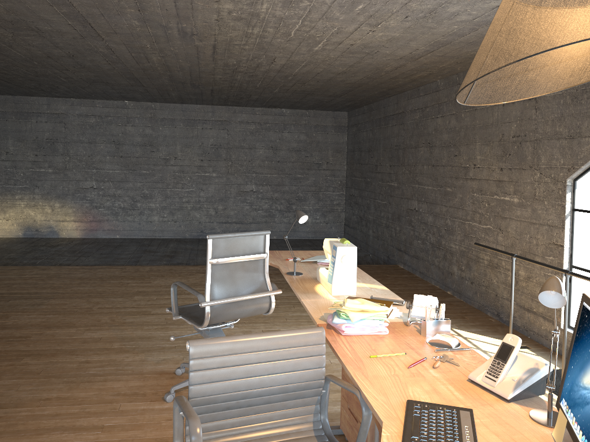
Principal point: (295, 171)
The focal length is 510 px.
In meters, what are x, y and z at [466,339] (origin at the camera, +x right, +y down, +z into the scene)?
(1.44, 1.41, 4.28)

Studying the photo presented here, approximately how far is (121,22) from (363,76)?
3.04 meters

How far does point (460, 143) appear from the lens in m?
5.68

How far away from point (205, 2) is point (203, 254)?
17.8ft

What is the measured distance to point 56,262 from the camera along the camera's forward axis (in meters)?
7.23

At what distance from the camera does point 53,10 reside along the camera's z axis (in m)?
3.76

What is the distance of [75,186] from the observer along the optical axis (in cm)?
950

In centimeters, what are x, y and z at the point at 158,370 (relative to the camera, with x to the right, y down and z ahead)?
(-93, 135, 346)

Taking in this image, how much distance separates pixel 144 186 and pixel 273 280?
448 centimetres

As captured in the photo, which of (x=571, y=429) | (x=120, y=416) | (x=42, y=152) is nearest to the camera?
(x=571, y=429)

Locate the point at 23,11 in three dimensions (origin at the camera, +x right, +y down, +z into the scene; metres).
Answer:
(-2.04, -1.20, 3.82)

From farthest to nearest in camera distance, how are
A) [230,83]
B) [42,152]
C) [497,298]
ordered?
[42,152] → [230,83] → [497,298]

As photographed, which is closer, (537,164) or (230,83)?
(537,164)

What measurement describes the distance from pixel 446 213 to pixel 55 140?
7.18 m

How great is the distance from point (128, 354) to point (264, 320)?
130 cm

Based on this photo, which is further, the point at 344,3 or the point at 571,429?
the point at 344,3

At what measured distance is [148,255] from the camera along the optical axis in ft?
26.3

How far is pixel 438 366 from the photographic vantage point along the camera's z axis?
1792 millimetres

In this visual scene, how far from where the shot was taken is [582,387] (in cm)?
118

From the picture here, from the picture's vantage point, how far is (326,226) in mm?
10318

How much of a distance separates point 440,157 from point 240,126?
482 cm

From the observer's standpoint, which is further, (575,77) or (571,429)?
(575,77)

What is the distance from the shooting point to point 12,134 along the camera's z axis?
30.5ft
